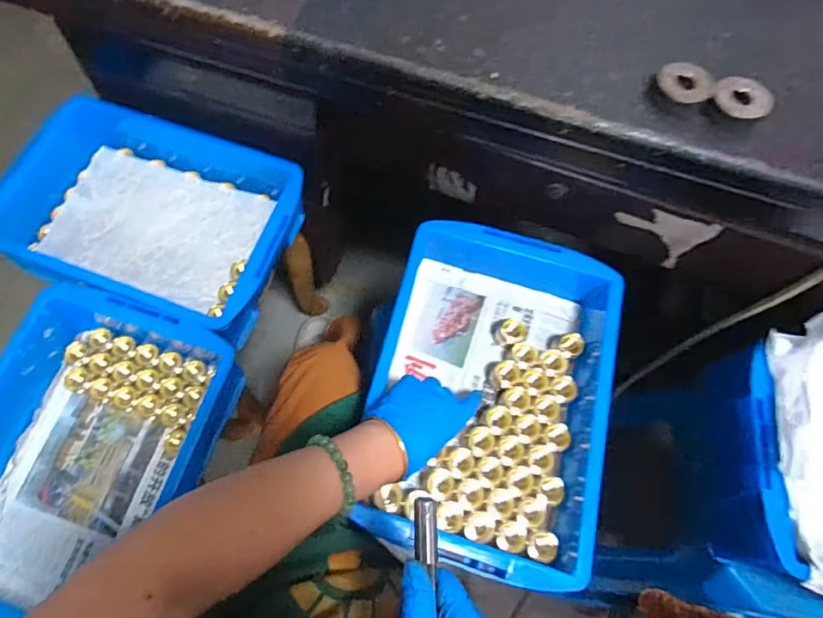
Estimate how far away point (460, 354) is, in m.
0.509
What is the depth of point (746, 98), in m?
0.369
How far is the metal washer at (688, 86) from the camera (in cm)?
37.8
